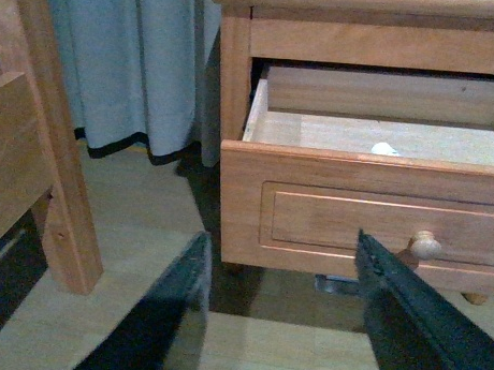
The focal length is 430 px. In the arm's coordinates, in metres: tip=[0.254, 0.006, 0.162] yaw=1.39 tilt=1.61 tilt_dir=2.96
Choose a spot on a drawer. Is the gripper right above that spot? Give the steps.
Drawer: at (350, 207)
Going straight down, the gripper lands: below the image
Error right in the image ≈ 0.093 m
Error up in the image ≈ 0.237 m
Image right, in the arm's axes = (cos(yaw), sin(yaw)) = (cos(1.39), sin(1.39)) = (0.180, 0.984)
Image up, in the arm's axes = (-sin(yaw), cos(yaw)) = (-0.984, 0.180)
Move = error right · image right + error up · image up = 0.093 · (0.180, 0.984) + 0.237 · (-0.984, 0.180) = (-0.216, 0.134) m
Goal = tip + move = (0.254, 0.006) + (-0.216, 0.134) = (0.038, 0.140) m
Length of the move = √((-0.216)² + 0.134²) = 0.254 m
Lined up (within 0.02 m)? 0.254 ≥ 0.02, so no
